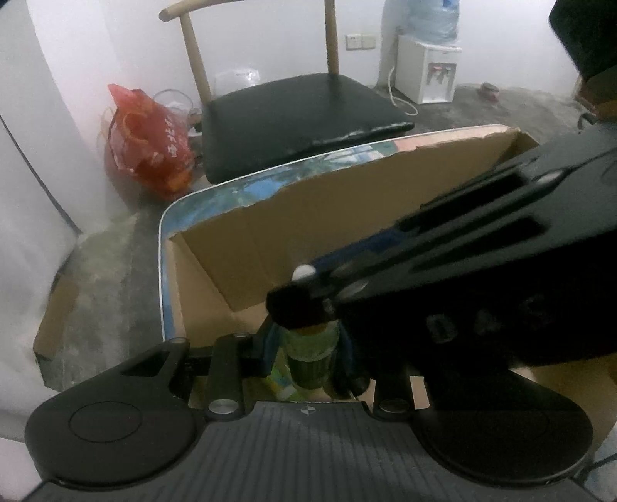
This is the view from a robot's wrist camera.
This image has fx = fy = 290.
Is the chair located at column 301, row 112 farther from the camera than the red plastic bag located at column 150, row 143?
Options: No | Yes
No
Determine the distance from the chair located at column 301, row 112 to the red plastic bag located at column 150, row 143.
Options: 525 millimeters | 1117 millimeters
525 millimeters
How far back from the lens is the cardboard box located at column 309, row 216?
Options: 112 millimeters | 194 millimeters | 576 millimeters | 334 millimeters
194 millimeters
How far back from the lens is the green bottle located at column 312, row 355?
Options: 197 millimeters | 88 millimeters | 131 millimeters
131 millimeters
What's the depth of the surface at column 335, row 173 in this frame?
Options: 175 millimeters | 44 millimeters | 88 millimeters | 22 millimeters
175 millimeters
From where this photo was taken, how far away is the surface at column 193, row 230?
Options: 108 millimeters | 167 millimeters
167 millimeters
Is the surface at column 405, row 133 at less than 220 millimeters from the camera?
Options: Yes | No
No
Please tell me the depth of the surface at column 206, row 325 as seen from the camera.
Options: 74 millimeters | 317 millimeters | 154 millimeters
154 millimeters
